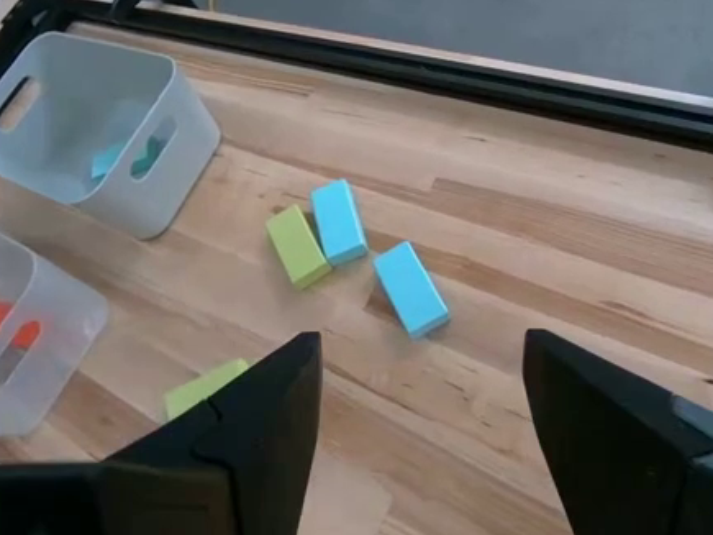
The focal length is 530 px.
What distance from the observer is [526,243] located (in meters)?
0.354

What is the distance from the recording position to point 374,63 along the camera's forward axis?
445 mm

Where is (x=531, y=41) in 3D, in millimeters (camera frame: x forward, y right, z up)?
(1482, 501, 643)

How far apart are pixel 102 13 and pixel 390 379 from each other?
54.7 cm

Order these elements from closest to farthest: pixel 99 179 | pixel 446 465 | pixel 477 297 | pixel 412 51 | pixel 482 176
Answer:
pixel 446 465 → pixel 477 297 → pixel 482 176 → pixel 412 51 → pixel 99 179

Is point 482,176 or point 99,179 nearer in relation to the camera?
point 482,176

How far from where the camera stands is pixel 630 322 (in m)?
0.314

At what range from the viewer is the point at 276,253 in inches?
16.43

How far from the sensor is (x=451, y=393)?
1.091 ft

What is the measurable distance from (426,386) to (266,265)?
159 mm

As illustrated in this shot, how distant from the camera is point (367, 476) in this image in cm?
33.0

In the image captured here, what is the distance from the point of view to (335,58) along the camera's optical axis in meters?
0.463

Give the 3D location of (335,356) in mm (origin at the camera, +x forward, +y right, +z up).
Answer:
(368, -14, -61)

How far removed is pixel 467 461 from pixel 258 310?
0.185m

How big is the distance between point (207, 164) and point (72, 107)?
0.183 metres

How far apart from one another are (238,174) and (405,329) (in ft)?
0.687

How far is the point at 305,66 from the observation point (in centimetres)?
48.8

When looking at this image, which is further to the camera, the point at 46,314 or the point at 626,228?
the point at 46,314

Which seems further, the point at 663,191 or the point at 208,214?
the point at 208,214

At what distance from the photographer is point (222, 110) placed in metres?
0.501

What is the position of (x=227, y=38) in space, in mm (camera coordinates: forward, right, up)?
(525, -127, 225)

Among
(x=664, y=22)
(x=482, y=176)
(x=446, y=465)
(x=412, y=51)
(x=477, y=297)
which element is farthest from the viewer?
(x=664, y=22)

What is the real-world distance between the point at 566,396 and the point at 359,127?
15.02 inches
